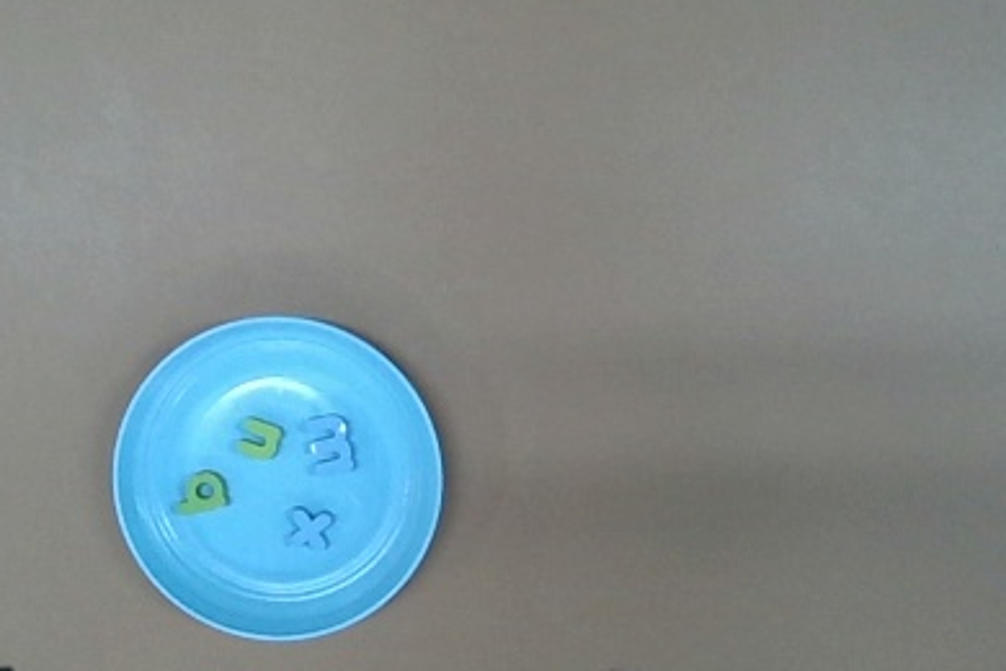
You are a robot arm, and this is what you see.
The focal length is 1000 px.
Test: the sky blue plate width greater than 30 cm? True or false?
false
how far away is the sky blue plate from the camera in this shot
About 61.0 cm from the camera.
